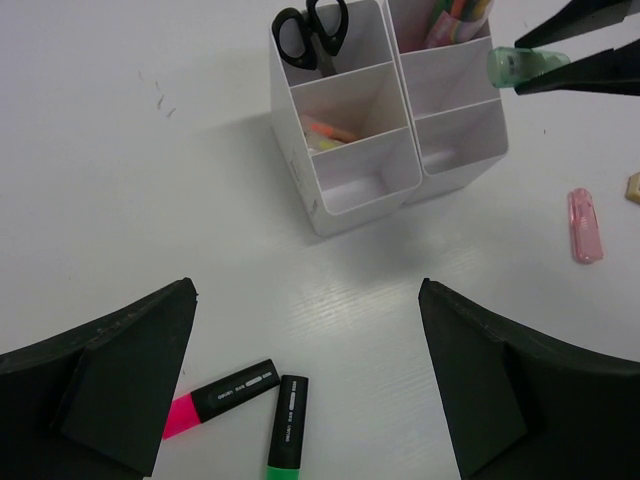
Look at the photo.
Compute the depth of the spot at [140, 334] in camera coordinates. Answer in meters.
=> Roughly 0.105 meters.
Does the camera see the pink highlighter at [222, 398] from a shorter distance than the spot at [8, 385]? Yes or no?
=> No
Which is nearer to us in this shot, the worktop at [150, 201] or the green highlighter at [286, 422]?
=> The green highlighter sits closer.
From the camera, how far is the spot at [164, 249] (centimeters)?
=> Estimated at 36.9 centimeters.
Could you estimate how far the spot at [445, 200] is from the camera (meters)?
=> It's roughly 0.425 meters from the lens.
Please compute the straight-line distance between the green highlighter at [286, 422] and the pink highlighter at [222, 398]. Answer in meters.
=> That's roughly 0.058 meters.
